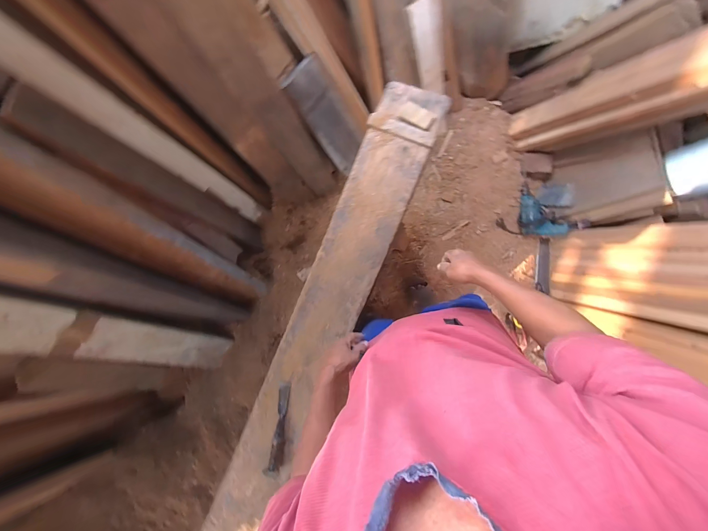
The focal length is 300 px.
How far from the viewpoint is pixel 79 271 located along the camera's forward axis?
734 mm

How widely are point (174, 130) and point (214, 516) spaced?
3.526ft

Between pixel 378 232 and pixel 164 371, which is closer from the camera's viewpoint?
pixel 378 232

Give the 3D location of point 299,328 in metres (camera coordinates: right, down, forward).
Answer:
(-0.155, 0.180, 0.853)

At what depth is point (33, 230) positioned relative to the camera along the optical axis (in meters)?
0.650

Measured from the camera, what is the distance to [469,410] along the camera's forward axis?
256 mm

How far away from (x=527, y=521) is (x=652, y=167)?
1.351 meters

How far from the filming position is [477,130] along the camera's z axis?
1.303 m

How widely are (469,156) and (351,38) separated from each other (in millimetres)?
672

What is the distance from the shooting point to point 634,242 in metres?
0.985

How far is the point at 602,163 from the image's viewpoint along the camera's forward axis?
3.731 ft

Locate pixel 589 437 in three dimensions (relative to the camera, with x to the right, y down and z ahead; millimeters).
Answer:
(152, 111, 194)

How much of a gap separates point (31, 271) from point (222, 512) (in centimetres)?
76.1

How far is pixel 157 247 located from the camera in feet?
2.808

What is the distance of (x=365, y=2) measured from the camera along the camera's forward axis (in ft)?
2.865

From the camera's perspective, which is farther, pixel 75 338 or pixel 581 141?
pixel 581 141

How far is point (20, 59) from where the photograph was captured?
561mm

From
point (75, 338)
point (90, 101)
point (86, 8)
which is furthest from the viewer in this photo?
point (75, 338)

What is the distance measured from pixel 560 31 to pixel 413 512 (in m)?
1.581

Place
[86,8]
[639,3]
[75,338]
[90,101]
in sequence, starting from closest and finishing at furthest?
[86,8], [90,101], [75,338], [639,3]

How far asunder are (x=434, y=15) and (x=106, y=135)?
1045 millimetres

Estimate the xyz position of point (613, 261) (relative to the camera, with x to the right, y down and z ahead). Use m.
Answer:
(0.911, -0.013, 1.052)

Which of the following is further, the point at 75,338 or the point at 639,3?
the point at 639,3
